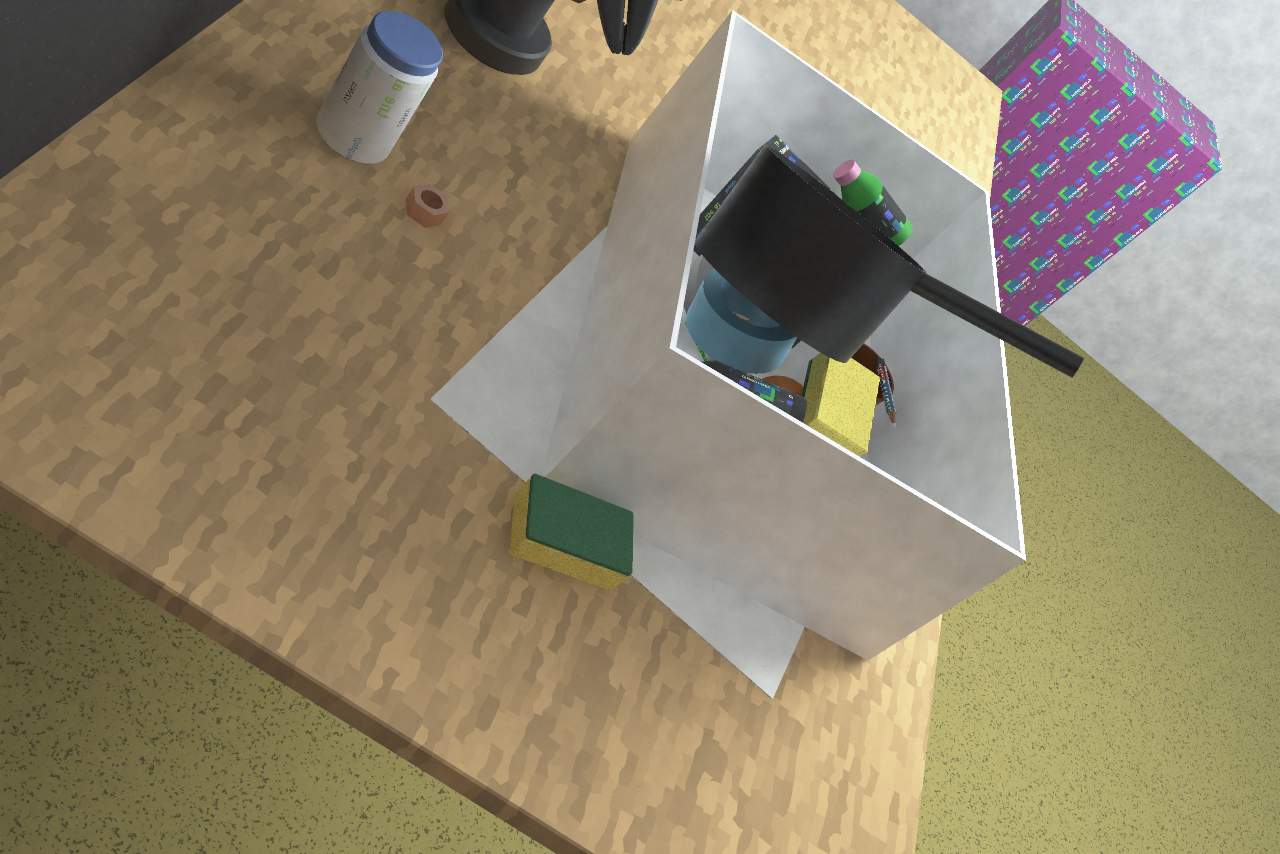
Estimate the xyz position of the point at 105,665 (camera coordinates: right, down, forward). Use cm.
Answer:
(-77.4, 34.5, 181.2)

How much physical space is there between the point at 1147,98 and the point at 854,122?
1525 millimetres

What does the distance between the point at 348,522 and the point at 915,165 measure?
0.882 meters

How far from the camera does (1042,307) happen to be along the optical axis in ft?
10.198

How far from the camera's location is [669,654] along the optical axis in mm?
1148

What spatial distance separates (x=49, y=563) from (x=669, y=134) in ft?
3.729

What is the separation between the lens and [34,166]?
1.053 metres

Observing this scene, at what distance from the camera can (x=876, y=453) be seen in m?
1.481

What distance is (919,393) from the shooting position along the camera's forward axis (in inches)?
57.60

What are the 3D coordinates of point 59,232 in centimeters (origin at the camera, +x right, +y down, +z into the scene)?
(-47.8, -16.0, 103.0)

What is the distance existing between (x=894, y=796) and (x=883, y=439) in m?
0.441

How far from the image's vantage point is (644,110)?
65.20 inches

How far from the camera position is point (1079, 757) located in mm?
2979

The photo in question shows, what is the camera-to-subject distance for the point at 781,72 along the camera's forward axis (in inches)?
58.78

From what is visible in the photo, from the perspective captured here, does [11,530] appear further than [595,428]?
Yes

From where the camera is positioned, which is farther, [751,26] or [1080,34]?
[1080,34]

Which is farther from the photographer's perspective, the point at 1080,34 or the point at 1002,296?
the point at 1002,296

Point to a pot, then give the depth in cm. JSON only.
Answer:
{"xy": [833, 266], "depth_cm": 113.4}
